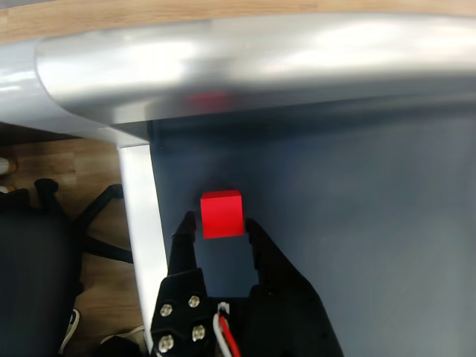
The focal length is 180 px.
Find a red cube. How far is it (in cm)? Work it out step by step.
Pixel: (222, 207)
Edge pixels: (201, 216), (242, 212)
Size in pixels = √((242 - 201)² + (216 - 212)²) = 41 px
Actual size ≈ 3.3 cm
Depth = focal length × actual size / size in pixels = 180 × 3.3 / 41 = 14.5 cm
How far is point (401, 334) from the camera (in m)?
0.18
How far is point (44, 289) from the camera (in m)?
0.56
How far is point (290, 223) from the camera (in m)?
0.19
